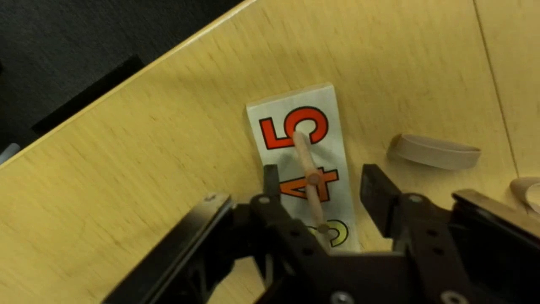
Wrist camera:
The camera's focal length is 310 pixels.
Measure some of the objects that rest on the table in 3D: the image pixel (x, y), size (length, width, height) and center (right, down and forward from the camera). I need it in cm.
- beige oval ring: [446, 155]; [5.1, 1.5, 1.7]; [10.7, -0.1, 20.3] cm

